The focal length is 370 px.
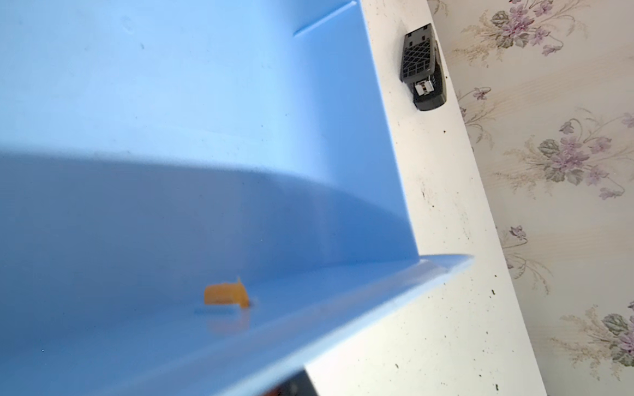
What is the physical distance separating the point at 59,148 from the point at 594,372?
73.9cm

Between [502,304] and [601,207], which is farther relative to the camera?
[601,207]

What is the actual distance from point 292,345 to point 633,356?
2.281ft

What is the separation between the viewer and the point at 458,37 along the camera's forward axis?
2.304 ft

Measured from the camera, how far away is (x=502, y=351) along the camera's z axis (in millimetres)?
459

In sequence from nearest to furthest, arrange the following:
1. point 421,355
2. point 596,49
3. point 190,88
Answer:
1. point 190,88
2. point 421,355
3. point 596,49

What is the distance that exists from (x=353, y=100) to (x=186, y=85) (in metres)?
0.074

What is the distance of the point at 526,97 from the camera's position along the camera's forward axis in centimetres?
65.8

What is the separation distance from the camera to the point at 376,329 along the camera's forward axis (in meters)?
0.234

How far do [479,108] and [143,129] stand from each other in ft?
2.250

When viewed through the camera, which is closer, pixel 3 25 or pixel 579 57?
pixel 3 25

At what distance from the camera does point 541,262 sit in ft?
2.150

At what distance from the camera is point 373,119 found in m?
0.156

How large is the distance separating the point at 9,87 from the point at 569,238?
2.342 feet

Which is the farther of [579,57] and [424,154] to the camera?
[579,57]

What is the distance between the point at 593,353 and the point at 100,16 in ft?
2.405

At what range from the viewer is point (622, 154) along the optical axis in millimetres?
608

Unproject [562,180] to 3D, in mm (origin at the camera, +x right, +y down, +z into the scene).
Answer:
(351, -31, 641)

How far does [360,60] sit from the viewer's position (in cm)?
15.7

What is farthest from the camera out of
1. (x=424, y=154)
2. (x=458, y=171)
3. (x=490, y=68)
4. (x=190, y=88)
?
(x=490, y=68)

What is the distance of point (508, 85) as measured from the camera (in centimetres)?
66.8

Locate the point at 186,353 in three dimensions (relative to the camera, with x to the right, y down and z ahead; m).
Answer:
(-0.025, 0.028, 0.070)

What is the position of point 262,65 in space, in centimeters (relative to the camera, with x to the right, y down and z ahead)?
(-2.4, -5.3, 15.2)
